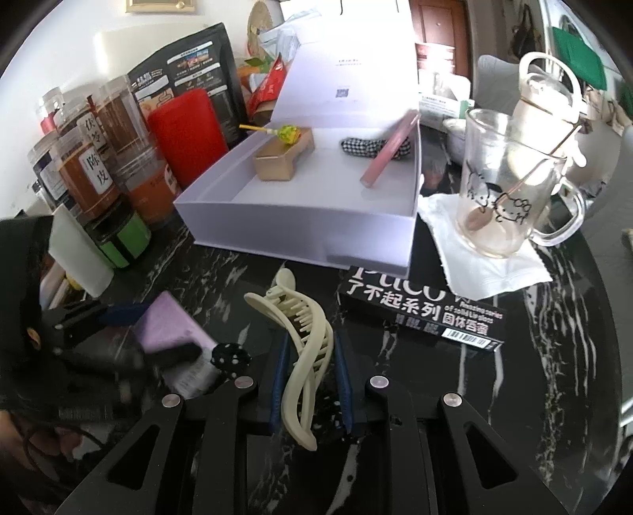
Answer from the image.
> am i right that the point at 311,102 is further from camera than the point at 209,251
yep
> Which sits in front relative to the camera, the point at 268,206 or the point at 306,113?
the point at 268,206
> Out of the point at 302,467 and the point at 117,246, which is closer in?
the point at 302,467
